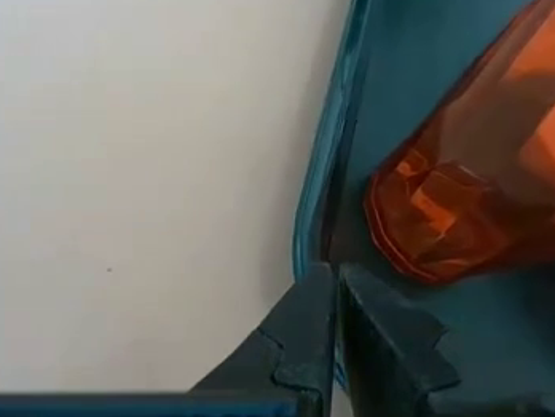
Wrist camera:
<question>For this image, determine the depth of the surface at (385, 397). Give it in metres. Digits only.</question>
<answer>0.073</answer>
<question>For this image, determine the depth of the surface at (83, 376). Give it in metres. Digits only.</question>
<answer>0.177</answer>
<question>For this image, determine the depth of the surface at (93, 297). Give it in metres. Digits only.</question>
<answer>0.186</answer>
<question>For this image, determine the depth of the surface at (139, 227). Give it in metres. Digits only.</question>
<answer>0.200</answer>
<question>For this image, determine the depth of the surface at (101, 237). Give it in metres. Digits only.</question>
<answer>0.194</answer>
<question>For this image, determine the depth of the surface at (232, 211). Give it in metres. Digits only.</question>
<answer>0.214</answer>
